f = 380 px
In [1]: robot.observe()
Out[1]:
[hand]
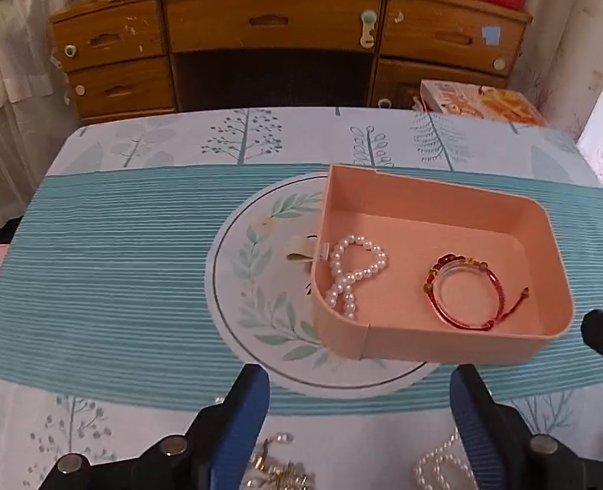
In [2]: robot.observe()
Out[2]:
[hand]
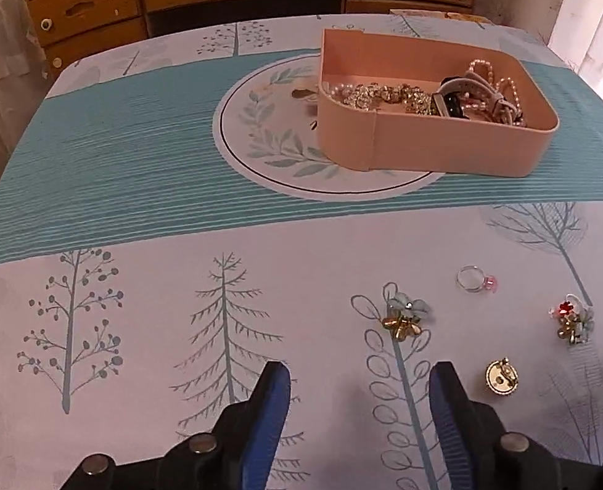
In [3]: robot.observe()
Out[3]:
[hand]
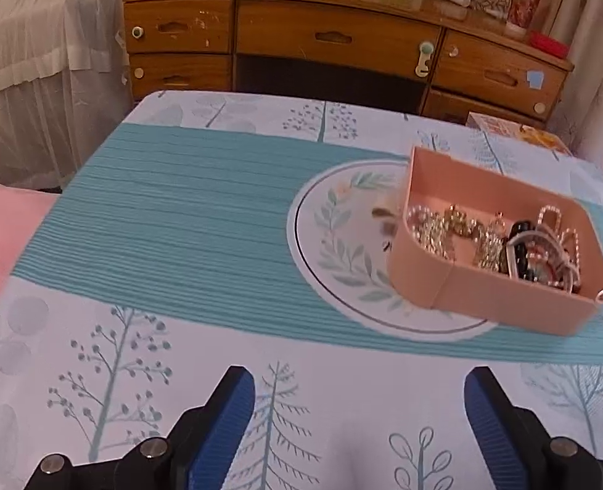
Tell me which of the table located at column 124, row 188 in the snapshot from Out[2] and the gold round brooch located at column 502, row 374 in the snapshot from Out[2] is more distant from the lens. The table is the farther one.
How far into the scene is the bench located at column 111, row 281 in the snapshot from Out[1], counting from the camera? Estimated at 272 mm.
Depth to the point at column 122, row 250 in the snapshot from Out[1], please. About 292 mm from the camera.
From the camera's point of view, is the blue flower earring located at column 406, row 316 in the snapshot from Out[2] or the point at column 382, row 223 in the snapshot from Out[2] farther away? That's the point at column 382, row 223 in the snapshot from Out[2].
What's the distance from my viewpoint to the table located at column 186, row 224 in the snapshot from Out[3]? It's roughly 292 mm from the lens.
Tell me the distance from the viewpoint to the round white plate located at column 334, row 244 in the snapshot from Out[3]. About 286 mm from the camera.
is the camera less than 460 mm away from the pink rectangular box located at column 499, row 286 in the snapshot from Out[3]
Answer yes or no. yes
